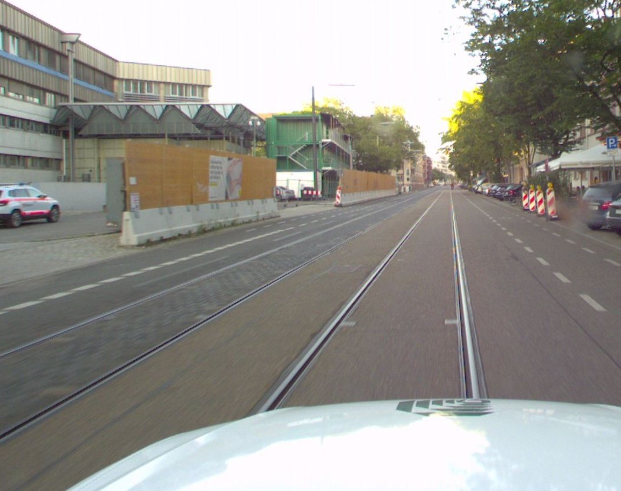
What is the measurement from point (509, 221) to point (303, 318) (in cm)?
1722

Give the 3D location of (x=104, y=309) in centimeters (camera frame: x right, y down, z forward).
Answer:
(-260, 78, 859)

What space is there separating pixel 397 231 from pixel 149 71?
59314 millimetres

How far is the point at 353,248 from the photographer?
46.7 ft

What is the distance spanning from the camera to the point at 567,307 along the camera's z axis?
21.9 ft

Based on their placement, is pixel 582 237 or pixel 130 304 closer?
pixel 130 304

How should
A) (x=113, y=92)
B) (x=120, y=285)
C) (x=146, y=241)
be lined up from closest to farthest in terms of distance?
(x=120, y=285) → (x=146, y=241) → (x=113, y=92)

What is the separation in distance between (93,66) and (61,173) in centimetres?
1277

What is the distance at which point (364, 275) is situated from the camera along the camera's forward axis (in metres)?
9.95

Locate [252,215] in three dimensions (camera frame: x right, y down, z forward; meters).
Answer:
(-2.34, -1.44, 27.61)

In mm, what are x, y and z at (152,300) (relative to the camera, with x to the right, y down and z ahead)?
(-2078, 719, 8908)

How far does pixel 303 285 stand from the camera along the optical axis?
927cm

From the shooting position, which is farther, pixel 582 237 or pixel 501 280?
pixel 582 237

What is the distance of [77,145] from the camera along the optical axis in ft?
191

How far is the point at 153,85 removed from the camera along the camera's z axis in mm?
71786

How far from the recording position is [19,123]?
52.6m

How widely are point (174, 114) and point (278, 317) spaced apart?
1976 inches

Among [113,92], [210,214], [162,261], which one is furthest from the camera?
[113,92]

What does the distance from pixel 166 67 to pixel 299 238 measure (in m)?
59.3

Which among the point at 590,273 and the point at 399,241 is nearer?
the point at 590,273

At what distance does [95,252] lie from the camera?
17.1 metres

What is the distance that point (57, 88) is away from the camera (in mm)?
56974

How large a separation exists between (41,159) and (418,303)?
54.6 meters
